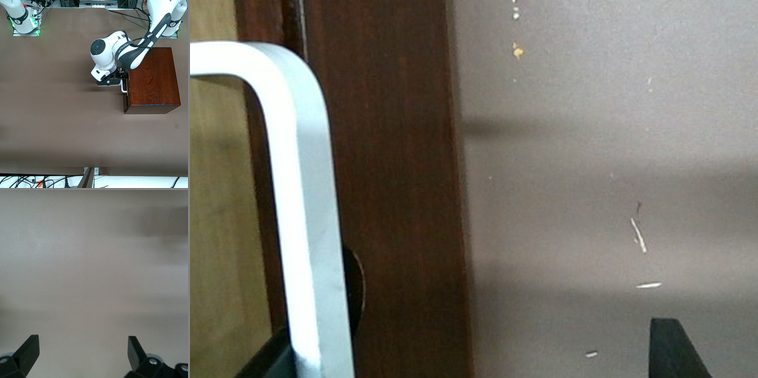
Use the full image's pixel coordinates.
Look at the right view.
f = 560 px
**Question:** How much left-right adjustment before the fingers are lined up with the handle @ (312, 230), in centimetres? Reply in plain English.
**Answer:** Measured left/right from the fingertips, the handle @ (312, 230) sits 3.6 cm left.

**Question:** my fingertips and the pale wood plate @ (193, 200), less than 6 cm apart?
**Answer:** No

